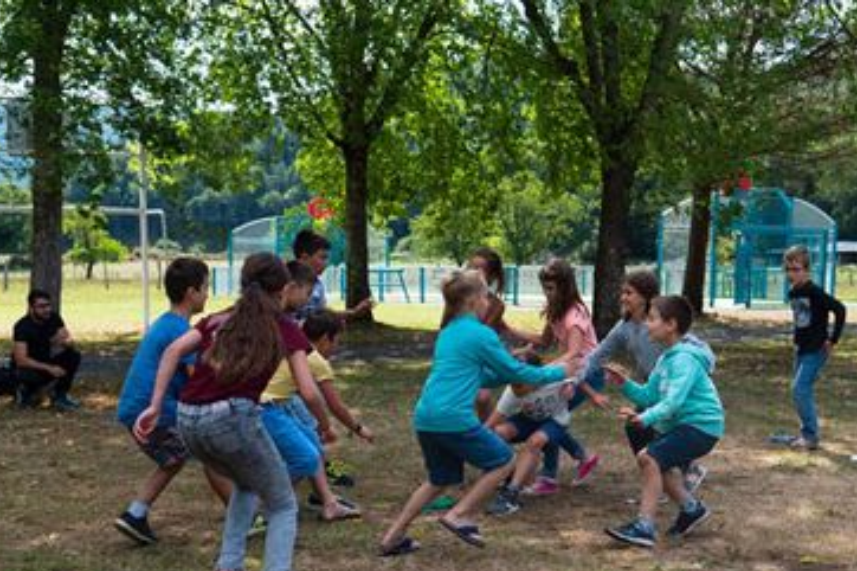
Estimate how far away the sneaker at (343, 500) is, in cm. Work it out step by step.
Opposite edges: (306, 498), (355, 504)
True span parallel to the image plane ≈ 31.8 cm
Apparent span = √((355 − 306)² + (504 − 498)²) = 49 px
Focal length ≈ 1230 px
Distance from the camera = focal length × true span / apparent span = 1230 × 31.8 / 49 = 798.2 cm
